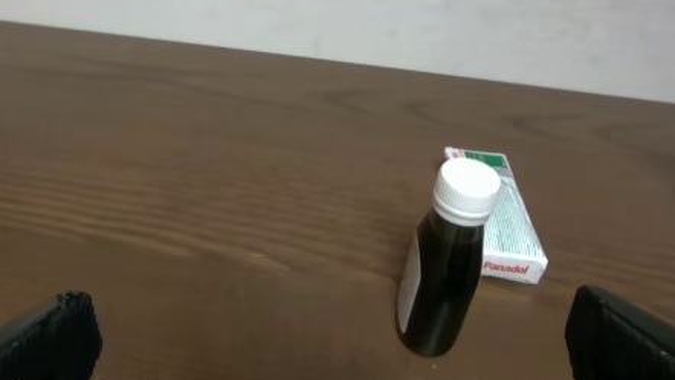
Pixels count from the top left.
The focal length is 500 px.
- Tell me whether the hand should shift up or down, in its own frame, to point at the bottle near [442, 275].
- down
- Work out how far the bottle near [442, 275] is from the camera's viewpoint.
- 24.7cm
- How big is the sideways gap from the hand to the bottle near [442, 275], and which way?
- 6.0cm to the right
